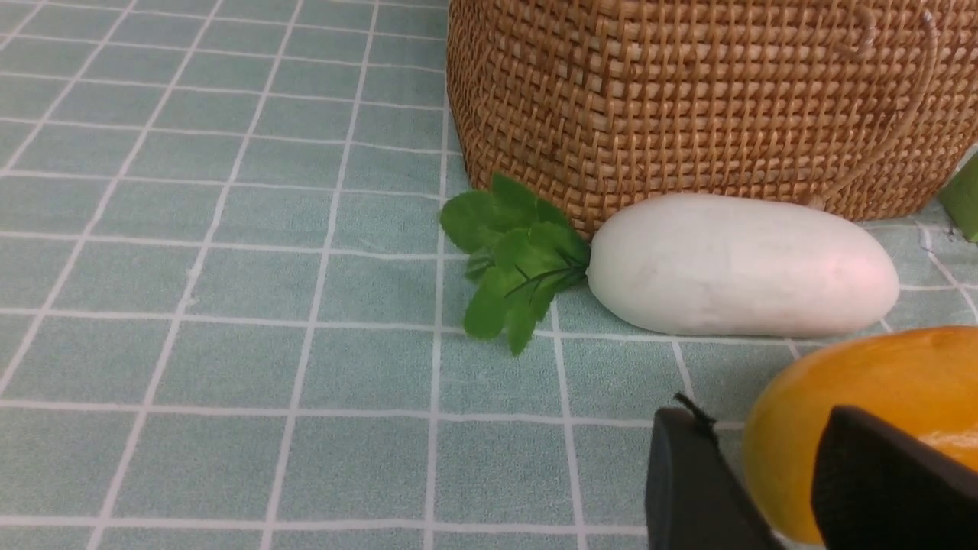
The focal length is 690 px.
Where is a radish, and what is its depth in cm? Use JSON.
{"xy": [740, 268], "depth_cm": 24.6}
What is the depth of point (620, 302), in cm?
26.1
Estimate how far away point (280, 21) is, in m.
0.425
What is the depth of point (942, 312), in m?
0.304
